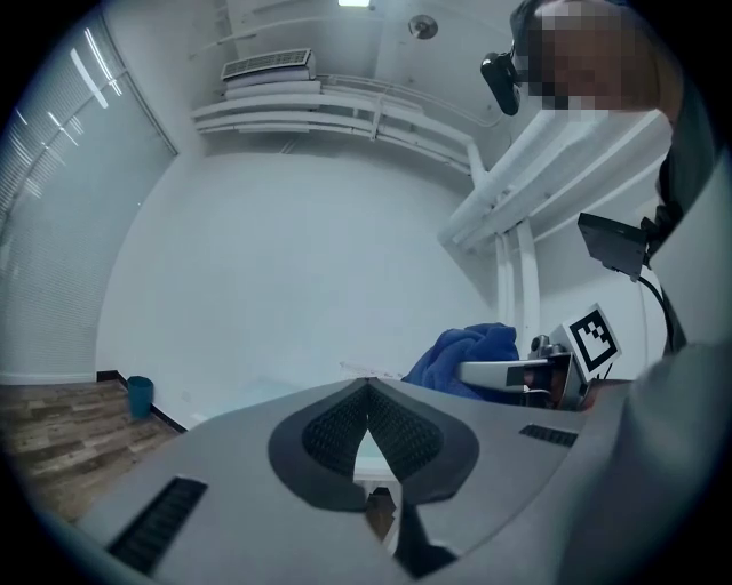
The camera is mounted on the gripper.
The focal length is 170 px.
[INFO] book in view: false
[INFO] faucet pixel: not visible
